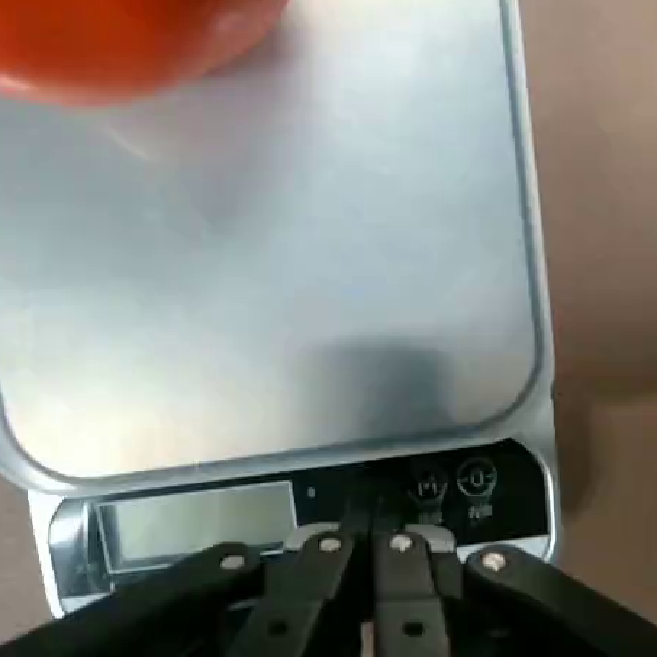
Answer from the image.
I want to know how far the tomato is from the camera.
About 8.5 cm
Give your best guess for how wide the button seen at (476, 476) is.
About 1.1 cm
